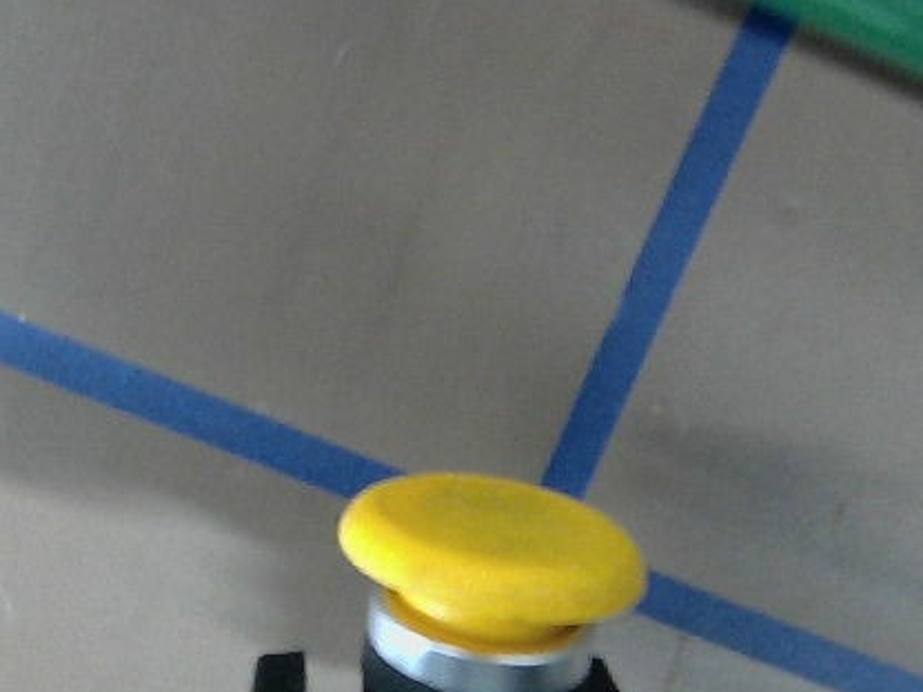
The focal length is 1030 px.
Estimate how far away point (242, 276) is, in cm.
20.9
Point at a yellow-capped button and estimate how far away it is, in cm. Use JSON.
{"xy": [491, 566], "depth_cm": 13.2}
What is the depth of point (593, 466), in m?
0.216
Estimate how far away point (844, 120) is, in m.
0.204
